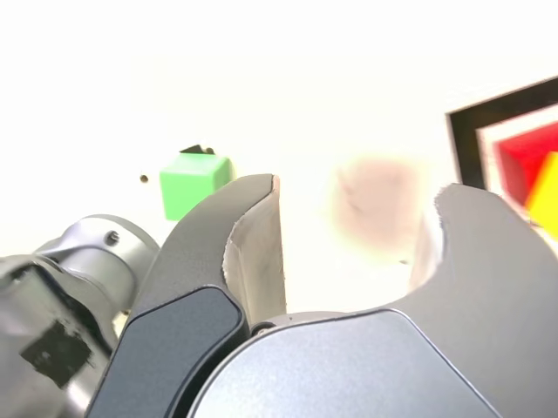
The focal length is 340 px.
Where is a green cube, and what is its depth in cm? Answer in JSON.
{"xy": [196, 182], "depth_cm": 23.7}
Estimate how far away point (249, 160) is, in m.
0.261
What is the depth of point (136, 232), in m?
0.300
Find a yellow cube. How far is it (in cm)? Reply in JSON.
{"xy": [545, 192], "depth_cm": 19.7}
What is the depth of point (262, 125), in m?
0.248
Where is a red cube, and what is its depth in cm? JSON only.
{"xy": [527, 152], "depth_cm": 20.5}
